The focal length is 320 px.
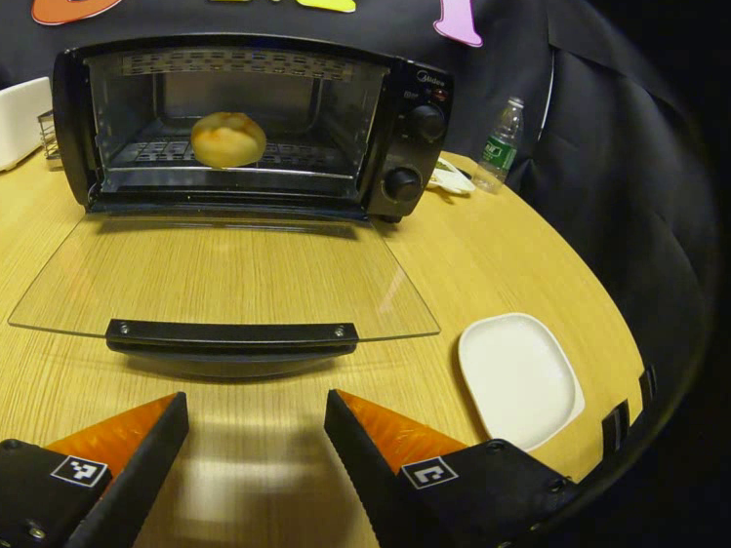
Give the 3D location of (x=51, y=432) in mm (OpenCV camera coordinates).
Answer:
(-151, 102, 77)

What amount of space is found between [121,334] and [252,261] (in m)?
0.125

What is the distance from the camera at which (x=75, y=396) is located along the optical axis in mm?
101

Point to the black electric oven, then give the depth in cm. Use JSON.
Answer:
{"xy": [404, 143], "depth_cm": 24.4}

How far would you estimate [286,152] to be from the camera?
0.296 m

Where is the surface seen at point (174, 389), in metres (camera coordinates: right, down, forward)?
(-0.098, 0.073, 0.134)

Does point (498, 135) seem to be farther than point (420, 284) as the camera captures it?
Yes

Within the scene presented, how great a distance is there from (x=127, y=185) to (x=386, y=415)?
0.278m

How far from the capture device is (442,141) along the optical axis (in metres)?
0.255

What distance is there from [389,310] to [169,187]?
213mm

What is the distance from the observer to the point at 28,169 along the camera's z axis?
22.7 cm

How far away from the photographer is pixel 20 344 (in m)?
0.098

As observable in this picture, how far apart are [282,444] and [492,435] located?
0.134 metres

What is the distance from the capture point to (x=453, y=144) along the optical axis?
31.18 inches

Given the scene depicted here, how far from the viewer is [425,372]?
19.8 cm

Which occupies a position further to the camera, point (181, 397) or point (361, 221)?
point (361, 221)

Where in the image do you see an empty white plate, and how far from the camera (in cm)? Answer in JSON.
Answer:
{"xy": [519, 377], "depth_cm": 22.0}

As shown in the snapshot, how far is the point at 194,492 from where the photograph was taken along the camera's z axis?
0.321ft

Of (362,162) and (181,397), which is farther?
(362,162)

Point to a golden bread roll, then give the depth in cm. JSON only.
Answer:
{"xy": [226, 139], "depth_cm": 21.7}
